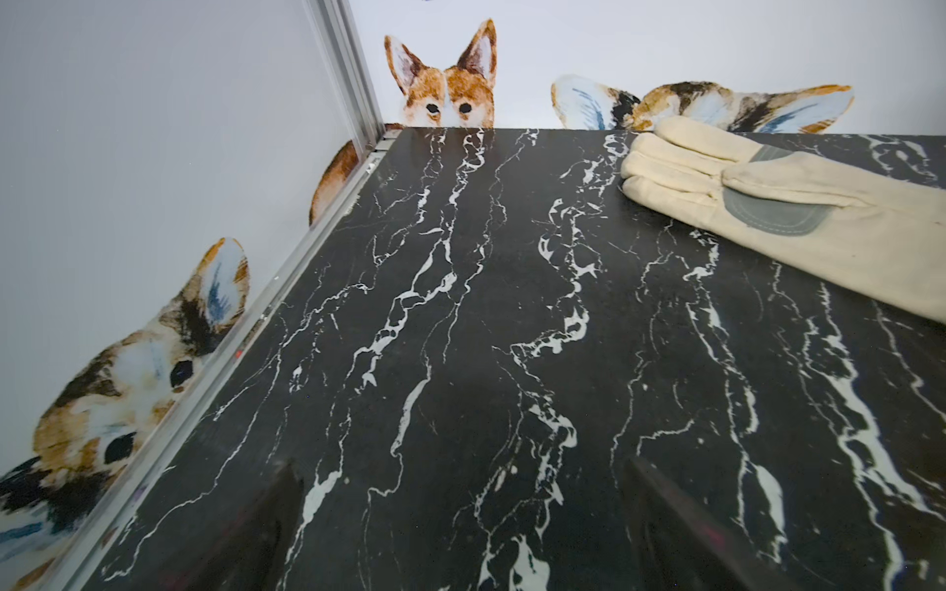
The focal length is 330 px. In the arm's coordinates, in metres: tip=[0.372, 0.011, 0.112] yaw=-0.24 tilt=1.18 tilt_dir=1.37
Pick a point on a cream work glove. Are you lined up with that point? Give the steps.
Cream work glove: pixel (849, 224)
Spot straight below the gripper: (482, 527)
Offset right in the picture ≈ 0.283 m
Offset up in the picture ≈ 0.170 m
Picture right, in the arm's axes = (cos(yaw), sin(yaw)) = (cos(-0.24), sin(-0.24)) = (0.971, -0.238)
Picture up, in the arm's axes = (-sin(yaw), cos(yaw)) = (0.238, 0.971)
Move = offset right × picture right + offset up × picture up = 0.283 × (0.971, -0.238) + 0.170 × (0.238, 0.971) = (0.315, 0.098) m
Target = tip + move = (0.372, 0.011) + (0.315, 0.098) = (0.687, 0.109) m
Length of the move = √(0.315² + 0.098²) = 0.330 m
Lined up (within 0.02 m)? 0.330 ≥ 0.02, so no
